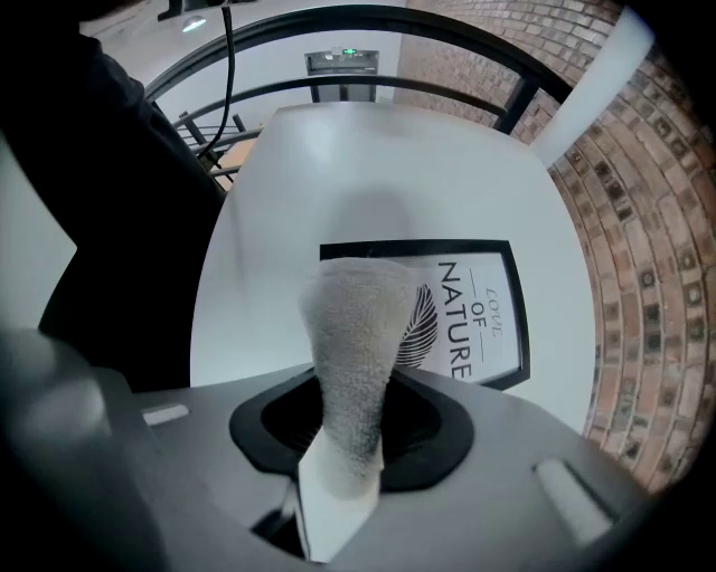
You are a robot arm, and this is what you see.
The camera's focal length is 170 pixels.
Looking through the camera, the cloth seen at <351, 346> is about 83 mm away.
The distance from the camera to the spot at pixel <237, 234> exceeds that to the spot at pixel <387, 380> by 72 mm.
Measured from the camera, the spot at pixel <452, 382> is 68 mm away.
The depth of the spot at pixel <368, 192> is 166 mm.
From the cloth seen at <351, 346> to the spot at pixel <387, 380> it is 27 mm.
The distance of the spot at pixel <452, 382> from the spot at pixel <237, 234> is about 217 mm.
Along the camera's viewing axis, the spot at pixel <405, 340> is 129 mm out.
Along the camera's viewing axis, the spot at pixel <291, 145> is 192 mm out.
